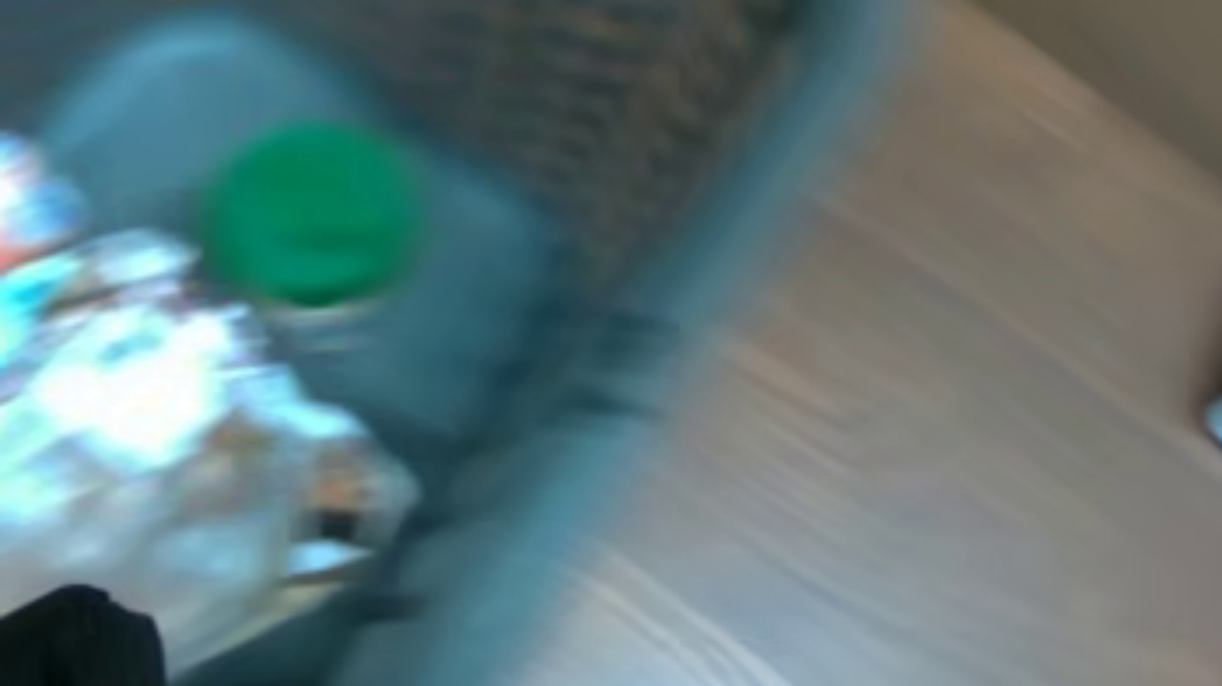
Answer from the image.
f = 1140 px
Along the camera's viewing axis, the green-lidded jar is 40.4 centimeters out.
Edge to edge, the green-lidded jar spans 7.2 centimeters.
